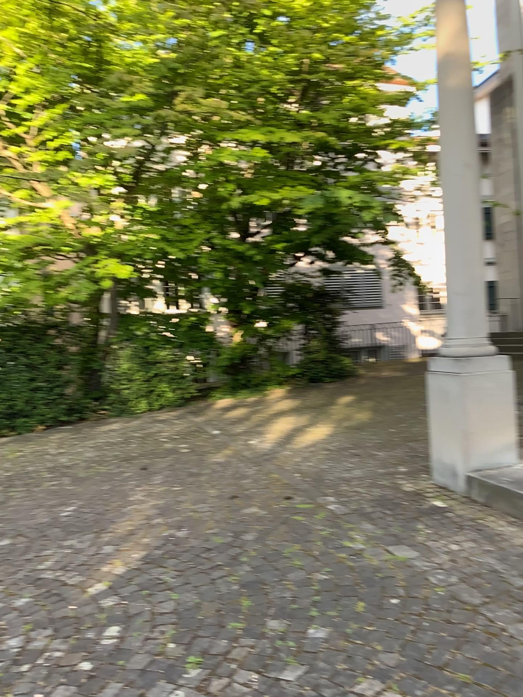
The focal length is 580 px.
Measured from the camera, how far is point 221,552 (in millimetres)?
3211

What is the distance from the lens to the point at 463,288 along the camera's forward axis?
13.1 ft

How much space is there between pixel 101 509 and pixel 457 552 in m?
2.65

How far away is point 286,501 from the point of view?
4.03 meters

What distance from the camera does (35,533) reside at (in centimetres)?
405

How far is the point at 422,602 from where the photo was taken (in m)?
2.46

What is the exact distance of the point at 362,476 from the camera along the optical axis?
446cm

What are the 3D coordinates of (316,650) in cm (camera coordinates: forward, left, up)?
(219, -21, -117)

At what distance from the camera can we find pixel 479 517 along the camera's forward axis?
11.2 ft

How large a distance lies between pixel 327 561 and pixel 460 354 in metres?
1.80

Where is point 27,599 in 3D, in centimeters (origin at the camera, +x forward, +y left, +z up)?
(291, 117, -130)

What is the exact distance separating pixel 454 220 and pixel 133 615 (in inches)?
123

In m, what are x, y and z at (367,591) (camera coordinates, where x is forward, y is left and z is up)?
(2.61, -0.48, -1.13)

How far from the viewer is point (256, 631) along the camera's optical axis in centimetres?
236

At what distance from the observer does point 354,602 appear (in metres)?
2.52

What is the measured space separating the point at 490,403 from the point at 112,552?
8.63 ft
